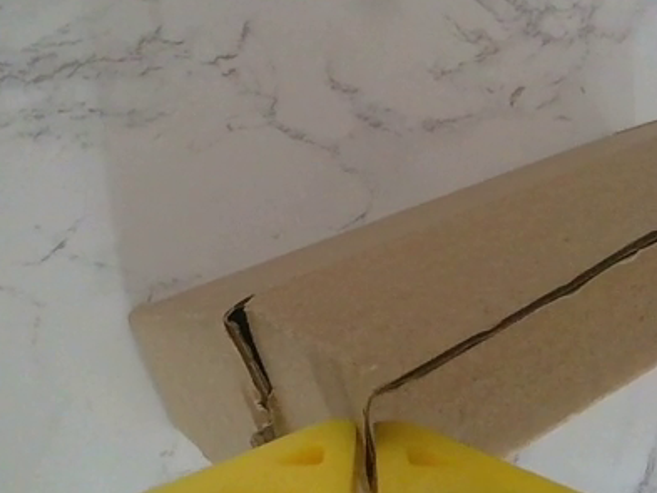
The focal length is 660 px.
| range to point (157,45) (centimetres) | 28.0 |
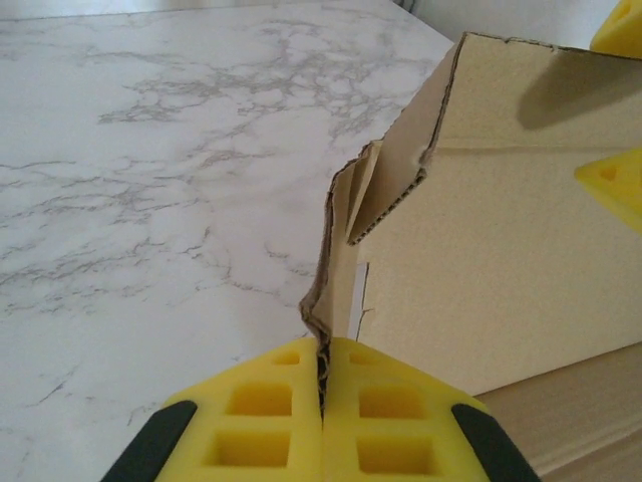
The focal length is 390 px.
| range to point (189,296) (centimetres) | 23.9 |
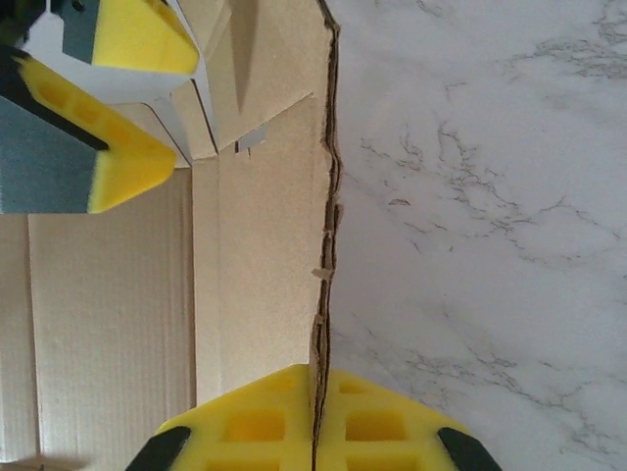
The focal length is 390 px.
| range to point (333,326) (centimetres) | 28.7 |
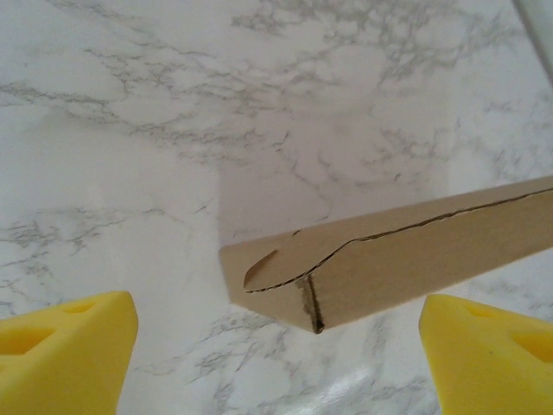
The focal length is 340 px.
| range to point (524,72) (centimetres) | 56.8 |
